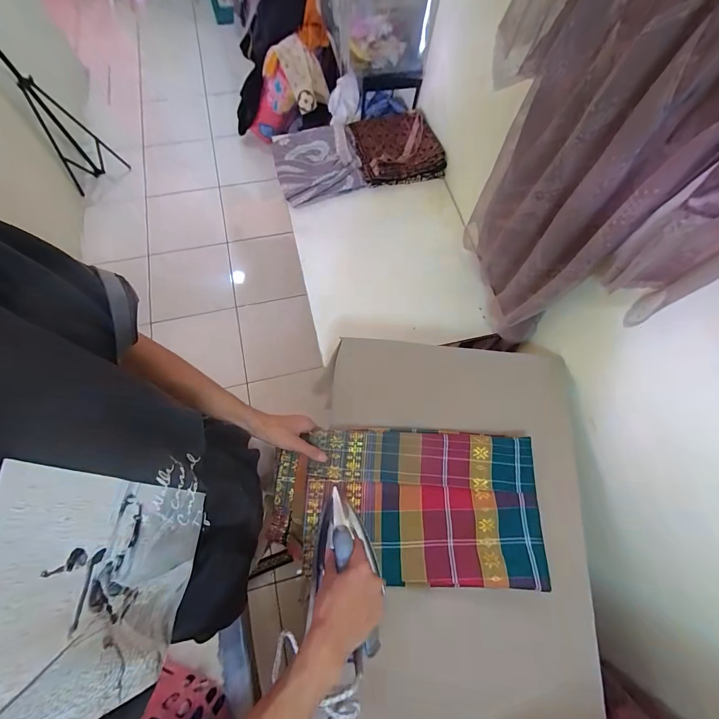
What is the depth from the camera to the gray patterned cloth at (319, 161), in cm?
103.2
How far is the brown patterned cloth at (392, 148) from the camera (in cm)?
106.4
